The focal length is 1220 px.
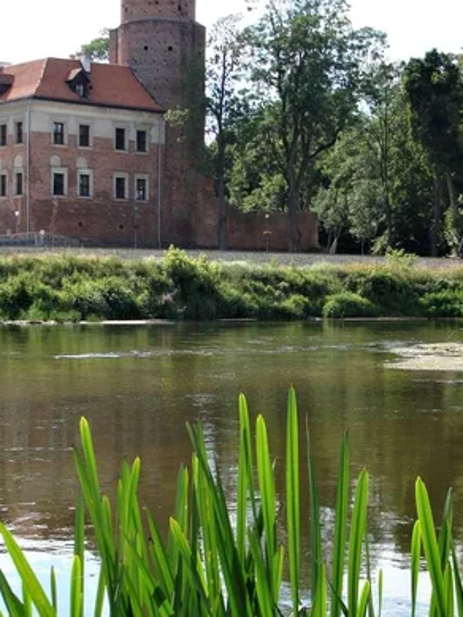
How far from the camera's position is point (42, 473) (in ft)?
31.6

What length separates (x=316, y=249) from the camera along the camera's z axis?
224 ft

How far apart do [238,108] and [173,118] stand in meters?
3.60

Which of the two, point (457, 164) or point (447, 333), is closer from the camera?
point (447, 333)

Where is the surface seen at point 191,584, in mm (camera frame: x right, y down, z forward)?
(-68, 466, 2044)

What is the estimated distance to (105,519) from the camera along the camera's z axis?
6.50 feet

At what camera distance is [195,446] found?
6.55 feet

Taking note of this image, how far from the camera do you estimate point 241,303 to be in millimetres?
45500

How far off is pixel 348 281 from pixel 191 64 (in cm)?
1906

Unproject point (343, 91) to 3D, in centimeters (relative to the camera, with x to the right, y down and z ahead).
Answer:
(560, -1087, 6135)

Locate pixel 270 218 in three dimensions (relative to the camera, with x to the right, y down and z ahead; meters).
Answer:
(2.17, -5.05, 68.26)

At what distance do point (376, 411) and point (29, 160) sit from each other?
5082 cm

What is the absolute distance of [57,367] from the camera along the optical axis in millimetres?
20685

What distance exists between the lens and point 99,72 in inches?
2597

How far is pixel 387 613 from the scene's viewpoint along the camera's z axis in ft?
17.9

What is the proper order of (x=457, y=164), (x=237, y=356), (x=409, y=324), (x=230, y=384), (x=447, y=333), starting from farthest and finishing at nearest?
(x=457, y=164) → (x=409, y=324) → (x=447, y=333) → (x=237, y=356) → (x=230, y=384)

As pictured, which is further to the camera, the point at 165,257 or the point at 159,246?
the point at 159,246

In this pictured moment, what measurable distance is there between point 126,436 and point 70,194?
5309 centimetres

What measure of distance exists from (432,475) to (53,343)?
1951cm

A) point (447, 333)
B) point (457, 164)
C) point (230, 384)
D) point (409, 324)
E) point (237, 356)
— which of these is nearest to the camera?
point (230, 384)

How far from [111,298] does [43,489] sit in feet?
111

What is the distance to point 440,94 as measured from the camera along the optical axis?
56689 millimetres

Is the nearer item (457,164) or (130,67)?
(457,164)
